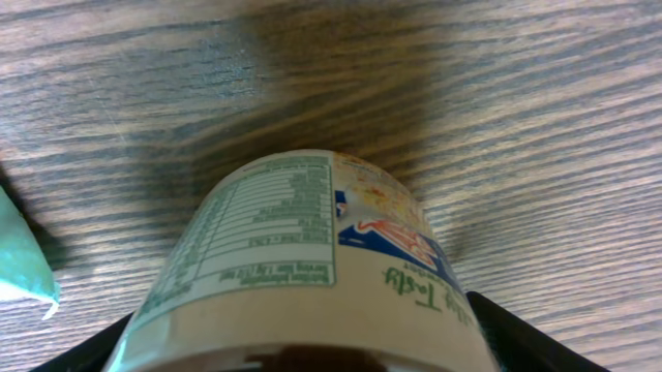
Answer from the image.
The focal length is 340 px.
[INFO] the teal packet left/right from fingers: left 7.8 centimetres
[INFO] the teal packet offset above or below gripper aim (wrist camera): up 1.4 centimetres
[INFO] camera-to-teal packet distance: 8.7 centimetres
